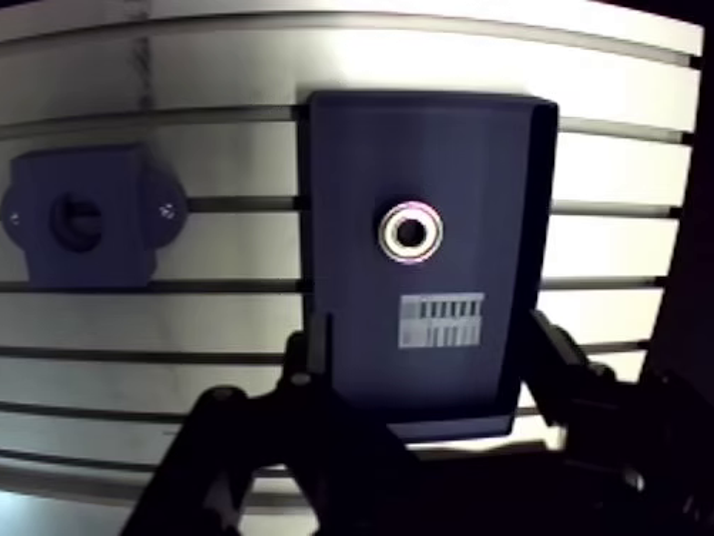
I wonder if the point at column 141, row 290 is further away from the camera than the point at column 681, row 357.
No
How far from the camera would you say the point at column 552, row 315 is? I need it in metres.
0.339 m
For my depth test, please say which of the point at column 227, row 207 and the point at column 111, row 419 is the farther object.
The point at column 111, row 419
Along the viewing direction, how far away is the point at column 270, row 325? I need it in metres.
0.326 m
